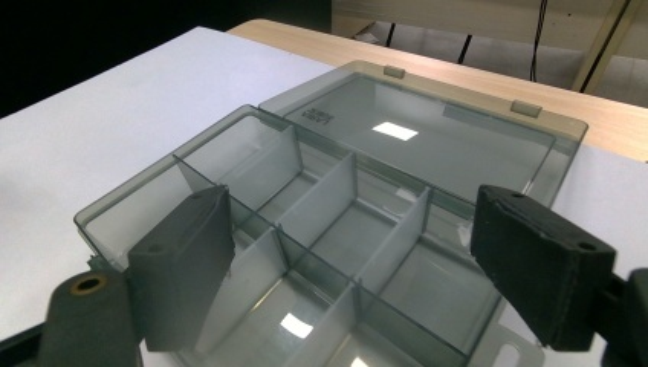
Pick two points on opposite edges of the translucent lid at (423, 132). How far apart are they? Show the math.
Real size ≈ 20.6 cm
Edge pixels: (282, 95), (565, 169)
Apparent size = √((565 − 282)² + (169 − 95)²) = 293 px
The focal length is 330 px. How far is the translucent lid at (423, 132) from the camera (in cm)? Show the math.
Depth = focal length × real size / apparent size = 330 × 20.6 / 293 = 23.2 cm
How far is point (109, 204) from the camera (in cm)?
18.9
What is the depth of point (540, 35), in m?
1.158
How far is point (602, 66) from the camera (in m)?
1.119
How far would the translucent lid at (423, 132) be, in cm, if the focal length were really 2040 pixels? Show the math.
Depth = focal length × real size / apparent size = 2040 × 20.6 / 293 = 143.4 cm
